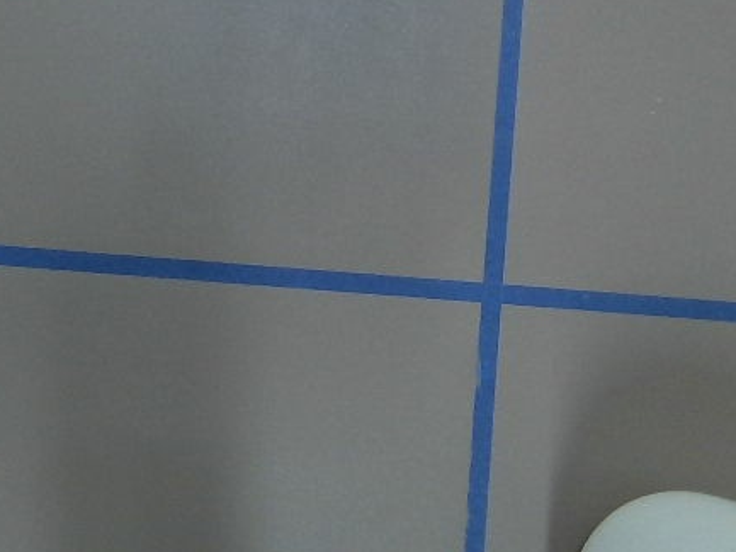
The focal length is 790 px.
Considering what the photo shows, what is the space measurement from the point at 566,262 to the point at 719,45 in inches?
5.39

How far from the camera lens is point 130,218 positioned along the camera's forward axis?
38.0 centimetres

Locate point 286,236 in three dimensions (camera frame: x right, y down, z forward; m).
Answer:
(-0.040, -0.019, 0.387)

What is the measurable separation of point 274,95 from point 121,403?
170 millimetres

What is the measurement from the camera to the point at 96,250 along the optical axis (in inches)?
14.86

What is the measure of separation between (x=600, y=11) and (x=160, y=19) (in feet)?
0.730

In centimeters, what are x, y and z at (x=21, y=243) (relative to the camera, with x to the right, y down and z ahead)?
(-17.0, -1.6, 37.4)

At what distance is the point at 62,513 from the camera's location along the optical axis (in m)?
0.370

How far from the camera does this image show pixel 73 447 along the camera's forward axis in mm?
372

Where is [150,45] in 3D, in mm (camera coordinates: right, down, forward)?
(-108, -115, 385)

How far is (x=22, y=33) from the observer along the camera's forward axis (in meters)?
0.379

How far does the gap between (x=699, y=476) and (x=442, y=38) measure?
25.3 cm

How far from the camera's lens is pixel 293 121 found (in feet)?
1.280

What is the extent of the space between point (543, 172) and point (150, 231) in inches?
7.79

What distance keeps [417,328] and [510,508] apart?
0.099 meters

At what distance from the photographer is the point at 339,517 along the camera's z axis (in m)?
0.384

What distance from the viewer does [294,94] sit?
39.1cm

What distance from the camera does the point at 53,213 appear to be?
1.234 feet
